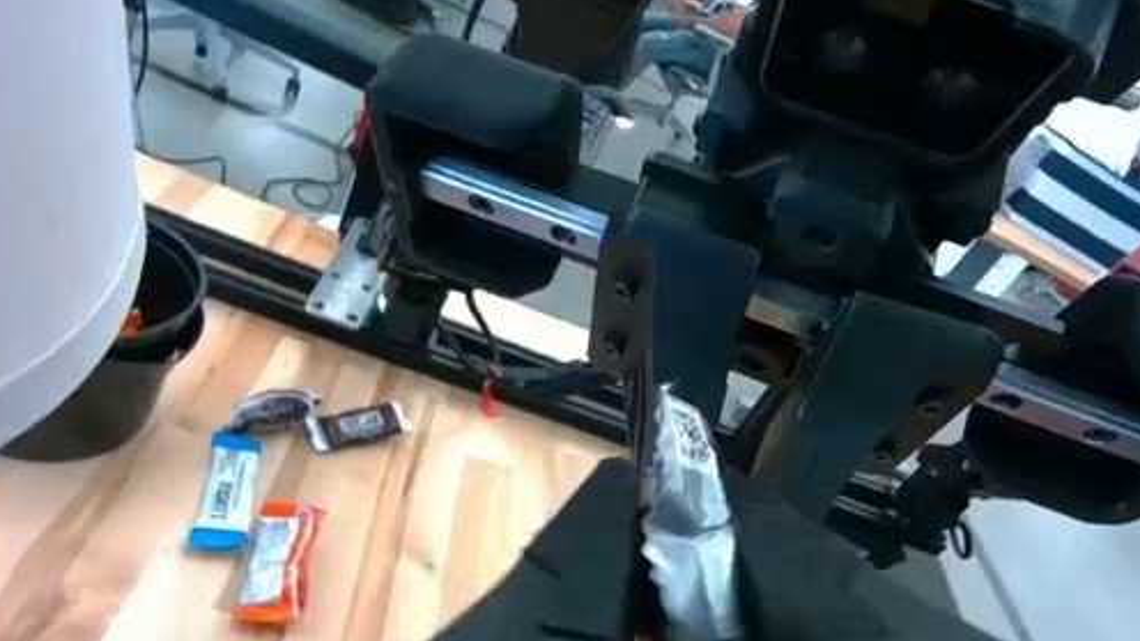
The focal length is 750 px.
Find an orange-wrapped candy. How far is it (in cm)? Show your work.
Pixel: (272, 589)
Edges: (250, 556), (306, 570)
Span in pixels = sqrt((306 - 250)^2 + (570 - 556)^2) = 58 px
True span: about 3.7 cm
Distance = focal length * true span / span in pixels = 750 * 3.7 / 58 = 47.8 cm
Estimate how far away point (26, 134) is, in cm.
14.3
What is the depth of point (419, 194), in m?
0.17
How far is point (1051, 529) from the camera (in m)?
3.01
